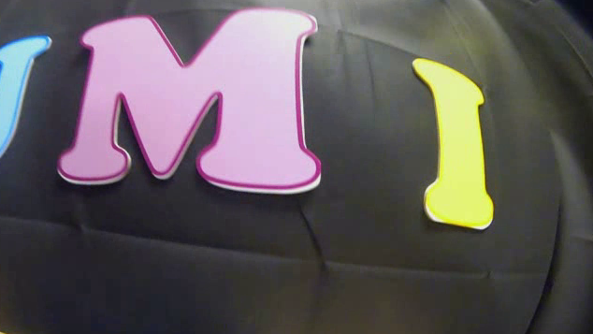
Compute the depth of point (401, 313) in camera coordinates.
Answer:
37.9 cm
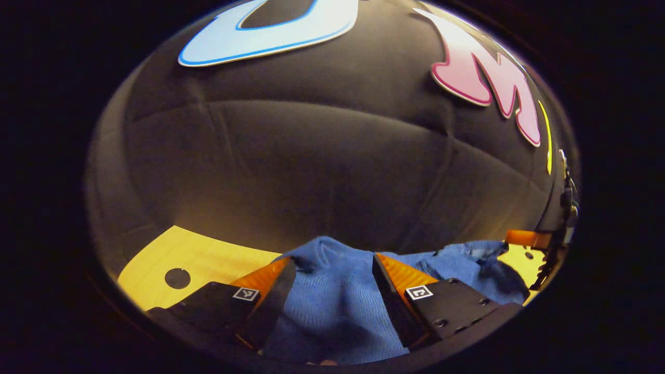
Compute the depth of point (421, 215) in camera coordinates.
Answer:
26.9 cm
